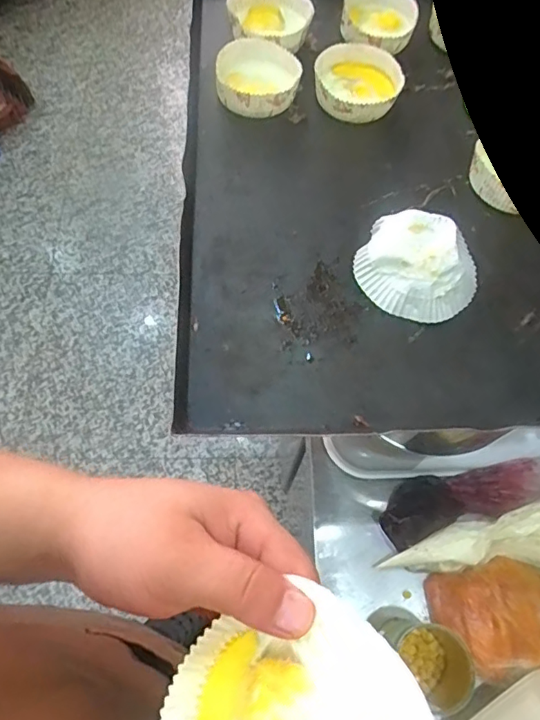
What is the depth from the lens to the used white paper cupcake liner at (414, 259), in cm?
47.7
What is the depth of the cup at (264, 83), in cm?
57.3
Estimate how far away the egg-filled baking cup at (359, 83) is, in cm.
58.0
